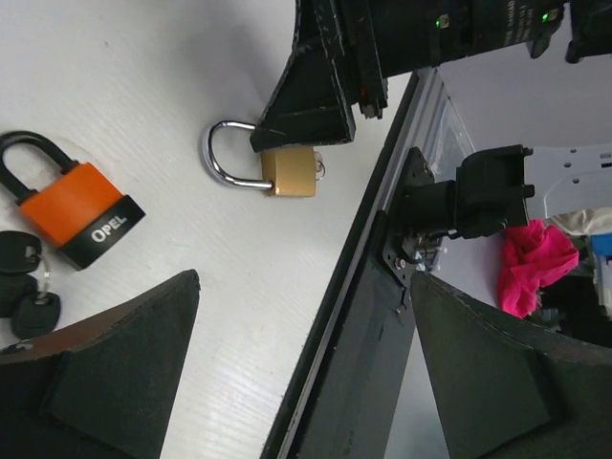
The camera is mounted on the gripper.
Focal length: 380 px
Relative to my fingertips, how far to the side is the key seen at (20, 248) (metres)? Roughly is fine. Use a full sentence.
Compared with the fingertips, the key seen at (20, 248) sits off to the side by 0.14 m left.

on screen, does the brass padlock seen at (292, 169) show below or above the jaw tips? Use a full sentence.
The brass padlock seen at (292, 169) appears above the jaw tips in the photo.

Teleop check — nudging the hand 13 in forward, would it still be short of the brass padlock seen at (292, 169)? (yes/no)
no

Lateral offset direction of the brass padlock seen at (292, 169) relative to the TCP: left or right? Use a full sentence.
Relative to my fingers, the brass padlock seen at (292, 169) is on my left.

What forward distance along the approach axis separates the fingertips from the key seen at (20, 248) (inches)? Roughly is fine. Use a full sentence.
The key seen at (20, 248) lies ahead of the gripper tips, along the gripper axis, by 1 in.

